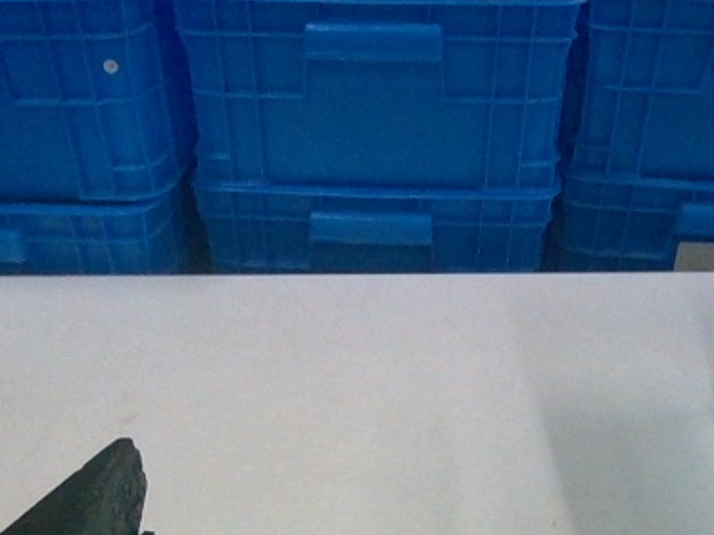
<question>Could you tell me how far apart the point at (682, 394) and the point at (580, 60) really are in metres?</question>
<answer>0.30 m.</answer>
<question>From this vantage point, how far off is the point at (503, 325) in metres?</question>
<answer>0.56 m.</answer>
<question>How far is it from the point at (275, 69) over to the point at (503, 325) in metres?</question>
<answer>0.26 m.</answer>
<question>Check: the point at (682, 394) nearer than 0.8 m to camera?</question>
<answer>Yes.</answer>
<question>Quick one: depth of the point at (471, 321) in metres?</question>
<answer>0.57 m.</answer>
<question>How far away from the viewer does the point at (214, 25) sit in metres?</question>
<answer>0.59 m.</answer>
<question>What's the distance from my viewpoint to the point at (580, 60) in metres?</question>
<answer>0.64 m.</answer>
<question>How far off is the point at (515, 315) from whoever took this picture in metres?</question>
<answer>0.57 m.</answer>
